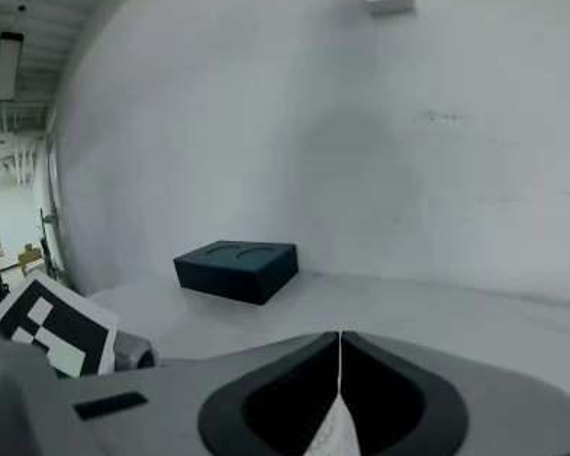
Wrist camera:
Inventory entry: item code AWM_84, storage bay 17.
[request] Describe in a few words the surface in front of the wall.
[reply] A plain, pale tabletop
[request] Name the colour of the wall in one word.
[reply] White
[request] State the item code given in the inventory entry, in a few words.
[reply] AWM_84
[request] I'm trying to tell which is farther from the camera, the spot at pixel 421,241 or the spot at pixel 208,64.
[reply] The spot at pixel 208,64 is further.
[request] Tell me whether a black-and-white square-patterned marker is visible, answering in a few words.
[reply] Yes, it is visible.
